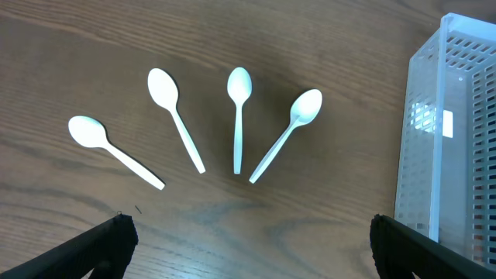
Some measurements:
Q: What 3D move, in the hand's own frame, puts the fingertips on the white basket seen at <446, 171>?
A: Right by 292 millimetres, down by 133 millimetres, forward by 242 millimetres.
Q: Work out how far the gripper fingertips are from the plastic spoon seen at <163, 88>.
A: ~316 millimetres.
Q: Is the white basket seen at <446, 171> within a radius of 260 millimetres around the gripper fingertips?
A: No.
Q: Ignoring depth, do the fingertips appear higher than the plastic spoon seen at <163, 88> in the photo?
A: No.
